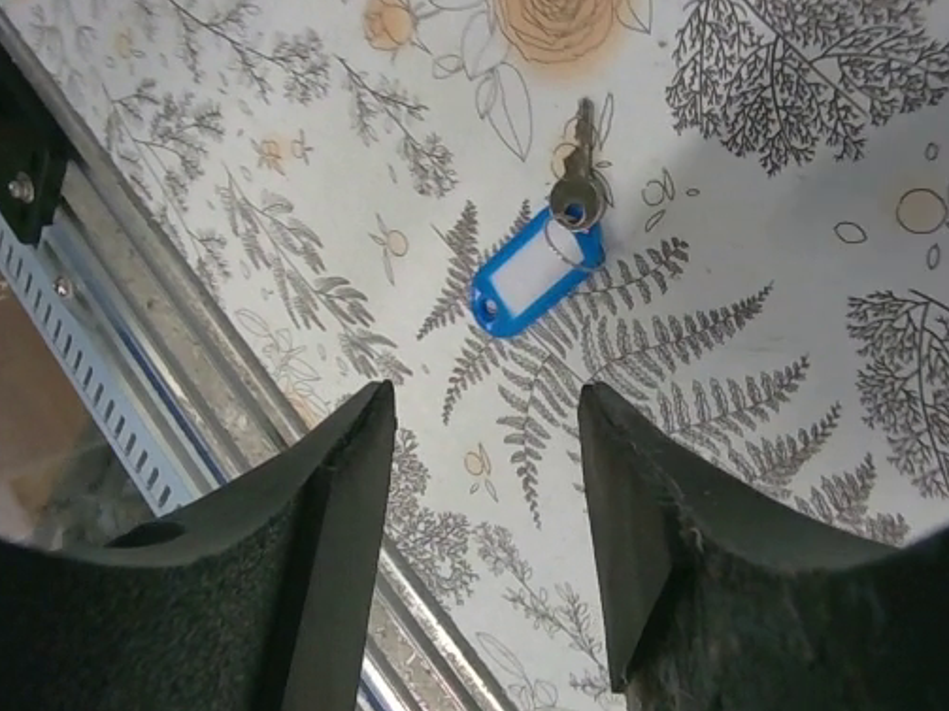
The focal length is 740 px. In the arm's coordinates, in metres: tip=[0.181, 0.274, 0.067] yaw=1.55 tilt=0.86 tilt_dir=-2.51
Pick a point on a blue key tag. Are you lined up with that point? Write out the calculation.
Blue key tag: at (546, 261)
Where the gripper would land if it went straight down: (615, 333)
Error right in the picture ≈ -0.019 m
Error up in the picture ≈ 0.018 m
Picture right, in the arm's axes = (cos(yaw), sin(yaw)) = (cos(1.55), sin(1.55)) = (0.021, 1.000)
Picture up, in the arm's axes = (-sin(yaw), cos(yaw)) = (-1.000, 0.021)
Move = error right × picture right + error up × picture up = -0.019 × (0.021, 1.000) + 0.018 × (-1.000, 0.021) = (-0.018, -0.019) m
Goal = tip + move = (0.181, 0.274) + (-0.018, -0.019) = (0.163, 0.255) m
Length of the move = √((-0.018)² + (-0.019)²) = 0.026 m
Lined up (within 0.02 m)? 0.026 ≥ 0.02, so no
